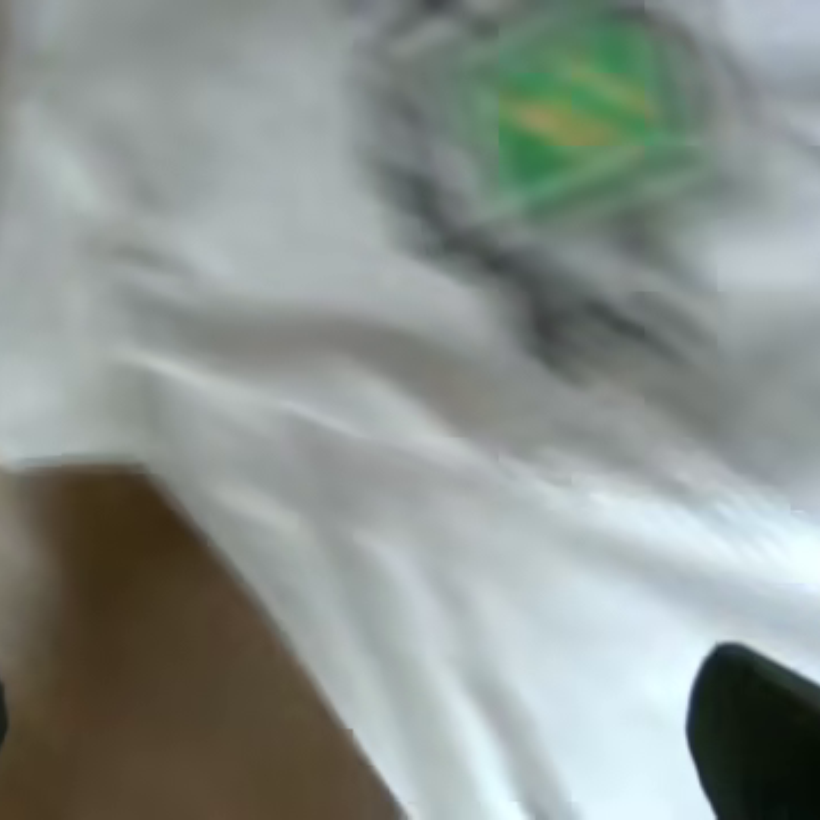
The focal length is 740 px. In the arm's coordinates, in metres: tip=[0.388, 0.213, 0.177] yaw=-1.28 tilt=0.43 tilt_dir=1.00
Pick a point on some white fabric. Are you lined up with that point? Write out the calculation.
White fabric: at (506, 534)
Spot straight below the gripper: (494, 450)
Error right in the image ≈ 0.005 m
Error up in the image ≈ -0.032 m
Image right, in the arm's axes = (cos(yaw), sin(yaw)) = (cos(-1.28), sin(-1.28)) = (0.287, -0.958)
Image up, in the arm's axes = (-sin(yaw), cos(yaw)) = (0.958, 0.287)
Move = error right · image right + error up · image up = 0.005 · (0.287, -0.958) + (-0.032) · (0.958, 0.287) = (-0.029, -0.014) m
New position = tip + move = (0.388, 0.213) + (-0.029, -0.014) = (0.359, 0.199) m
Length of the move = √((-0.029)² + (-0.014)²) = 0.032 m
Lined up (within 0.02 m)? 0.032 ≥ 0.02, so no
